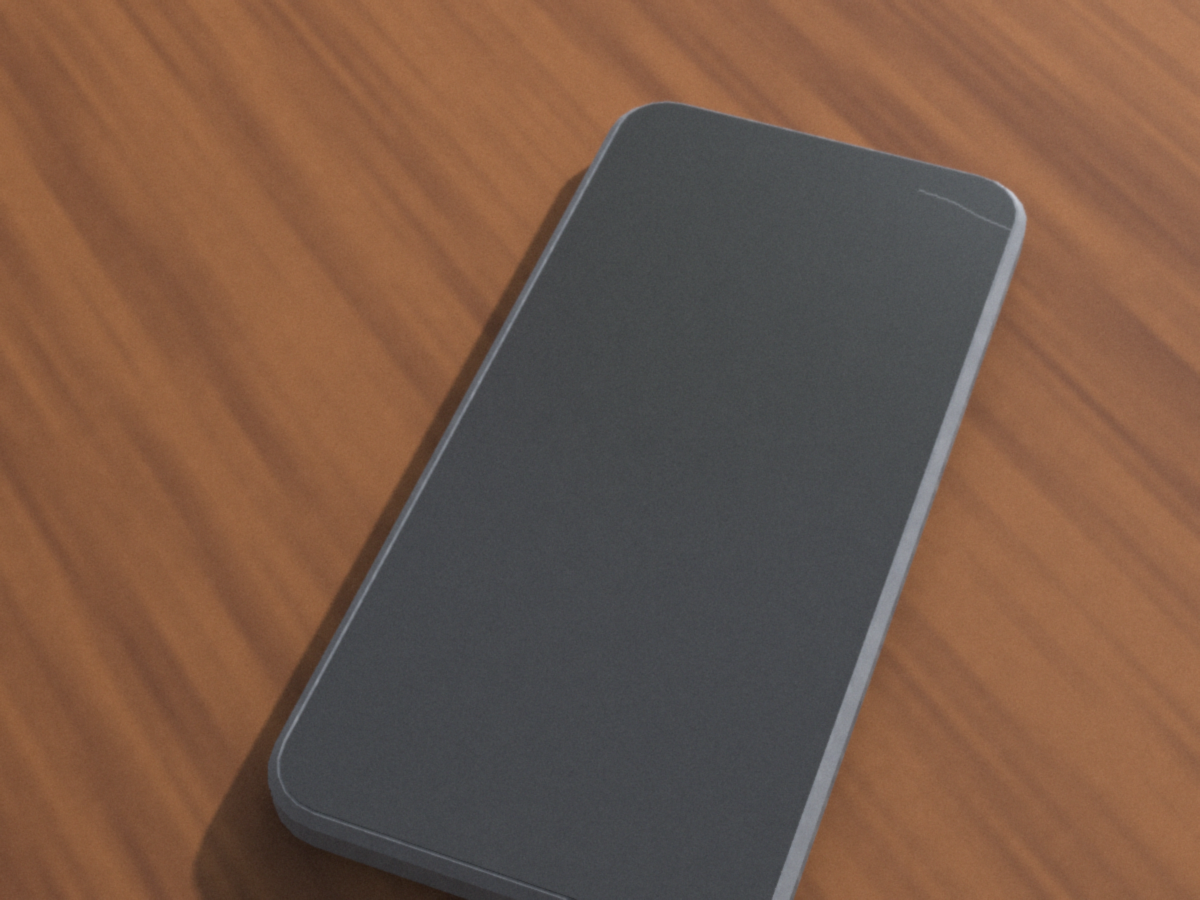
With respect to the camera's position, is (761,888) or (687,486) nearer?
(761,888)

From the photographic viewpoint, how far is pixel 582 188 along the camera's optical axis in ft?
1.17

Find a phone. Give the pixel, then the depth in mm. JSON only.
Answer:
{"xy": [661, 527], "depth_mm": 312}

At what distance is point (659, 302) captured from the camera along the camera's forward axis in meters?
0.34

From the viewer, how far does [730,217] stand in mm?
352

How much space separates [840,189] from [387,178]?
0.08 m

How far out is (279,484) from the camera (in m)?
0.33

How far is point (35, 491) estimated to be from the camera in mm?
328

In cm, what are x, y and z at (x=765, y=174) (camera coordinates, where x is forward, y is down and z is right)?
(35.8, -4.7, 2.8)

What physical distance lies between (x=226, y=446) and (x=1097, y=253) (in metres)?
0.15

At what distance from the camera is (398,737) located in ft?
0.95

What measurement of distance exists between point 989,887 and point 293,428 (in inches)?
5.10

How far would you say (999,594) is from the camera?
313 mm

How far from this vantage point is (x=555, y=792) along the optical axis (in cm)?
28.4

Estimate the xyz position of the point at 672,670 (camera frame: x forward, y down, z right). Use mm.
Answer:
(296, 31, 10)

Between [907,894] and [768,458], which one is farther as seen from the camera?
[768,458]

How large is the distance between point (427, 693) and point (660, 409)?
0.06 meters

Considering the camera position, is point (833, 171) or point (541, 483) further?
point (833, 171)
